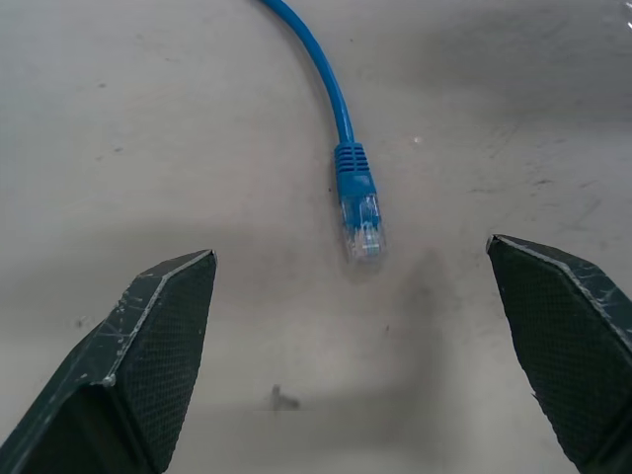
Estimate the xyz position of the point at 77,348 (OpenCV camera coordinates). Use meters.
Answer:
(-0.037, 0.017, 0.061)

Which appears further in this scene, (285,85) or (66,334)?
(285,85)

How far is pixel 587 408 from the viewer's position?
0.065 m

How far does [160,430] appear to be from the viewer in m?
0.066

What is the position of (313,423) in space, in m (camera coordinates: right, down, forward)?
(0.000, 0.050, 0.104)

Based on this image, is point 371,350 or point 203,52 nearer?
point 371,350

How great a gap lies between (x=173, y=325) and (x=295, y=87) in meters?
0.101

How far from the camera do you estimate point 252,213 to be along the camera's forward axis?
0.125 metres

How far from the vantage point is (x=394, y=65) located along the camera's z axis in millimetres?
147

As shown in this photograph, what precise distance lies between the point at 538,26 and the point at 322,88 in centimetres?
9.6

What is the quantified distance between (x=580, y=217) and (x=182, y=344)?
12.7 centimetres

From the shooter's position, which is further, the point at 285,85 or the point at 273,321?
the point at 285,85

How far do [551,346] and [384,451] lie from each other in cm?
5.3

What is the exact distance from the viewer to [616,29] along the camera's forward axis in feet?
0.519

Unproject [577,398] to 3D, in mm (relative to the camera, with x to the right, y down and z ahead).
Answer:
(46, 28, 67)

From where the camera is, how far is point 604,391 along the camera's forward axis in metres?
0.061

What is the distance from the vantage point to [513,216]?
0.413 ft

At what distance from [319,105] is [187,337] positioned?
9.5cm

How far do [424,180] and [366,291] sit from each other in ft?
0.141

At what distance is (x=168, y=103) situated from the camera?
13.9 centimetres

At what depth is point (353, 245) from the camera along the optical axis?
12.2 cm
